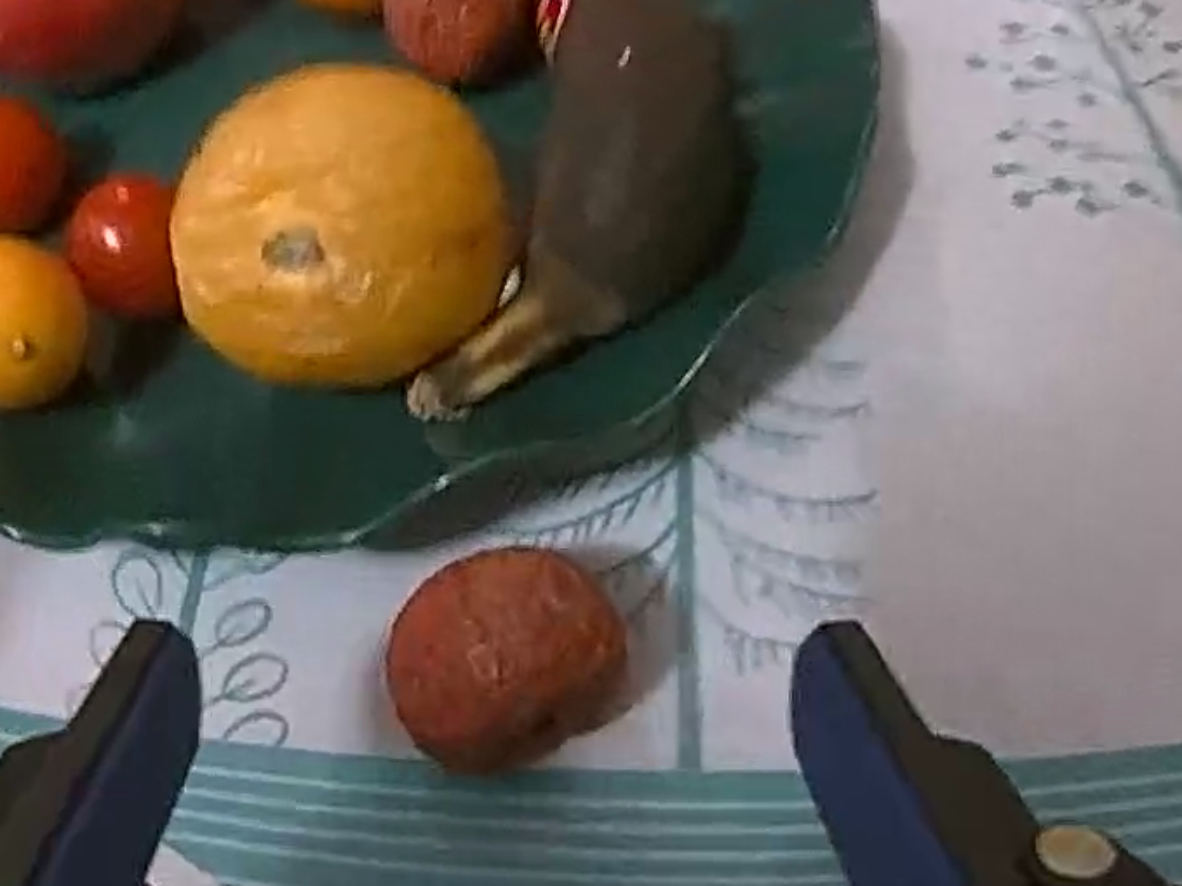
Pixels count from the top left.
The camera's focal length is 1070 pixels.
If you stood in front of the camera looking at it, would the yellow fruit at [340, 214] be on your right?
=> yes
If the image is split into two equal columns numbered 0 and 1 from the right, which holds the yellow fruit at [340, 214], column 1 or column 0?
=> column 1
